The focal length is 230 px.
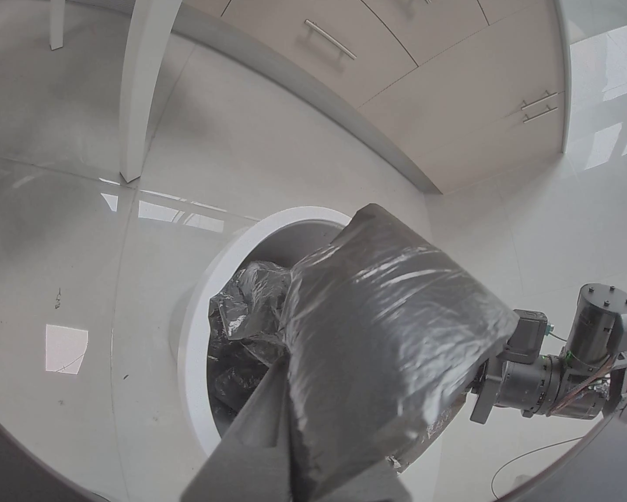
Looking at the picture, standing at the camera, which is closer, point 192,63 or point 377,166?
point 192,63

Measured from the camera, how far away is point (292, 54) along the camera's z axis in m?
0.435

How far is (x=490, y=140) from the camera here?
27.30 inches

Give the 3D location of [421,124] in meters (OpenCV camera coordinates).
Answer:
(0.371, -0.420, 0.664)

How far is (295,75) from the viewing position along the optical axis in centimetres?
53.9

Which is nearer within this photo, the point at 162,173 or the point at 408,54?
the point at 162,173

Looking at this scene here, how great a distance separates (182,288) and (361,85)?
2.142ft

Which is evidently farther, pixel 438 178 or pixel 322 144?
pixel 438 178

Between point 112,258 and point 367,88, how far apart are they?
2.307 ft

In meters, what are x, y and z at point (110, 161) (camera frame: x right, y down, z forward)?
(-0.312, -0.138, 0.254)

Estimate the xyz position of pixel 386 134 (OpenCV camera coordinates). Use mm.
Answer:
(259, -403, 718)

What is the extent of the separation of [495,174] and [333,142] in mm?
852

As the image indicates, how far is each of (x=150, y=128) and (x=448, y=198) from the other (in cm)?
129.4

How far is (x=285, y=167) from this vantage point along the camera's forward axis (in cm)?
51.1

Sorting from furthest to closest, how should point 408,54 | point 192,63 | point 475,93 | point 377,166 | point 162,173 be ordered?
point 377,166
point 475,93
point 408,54
point 192,63
point 162,173

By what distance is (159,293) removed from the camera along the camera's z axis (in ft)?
0.918

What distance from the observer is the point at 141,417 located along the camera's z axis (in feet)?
0.710

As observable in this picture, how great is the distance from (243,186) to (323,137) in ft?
1.195

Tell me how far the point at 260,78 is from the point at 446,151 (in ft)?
2.411

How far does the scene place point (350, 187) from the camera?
0.685 m

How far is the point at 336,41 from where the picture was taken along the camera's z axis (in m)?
0.394

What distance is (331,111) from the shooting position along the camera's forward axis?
68.7 cm

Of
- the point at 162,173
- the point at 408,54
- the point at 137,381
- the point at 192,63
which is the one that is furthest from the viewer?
the point at 408,54
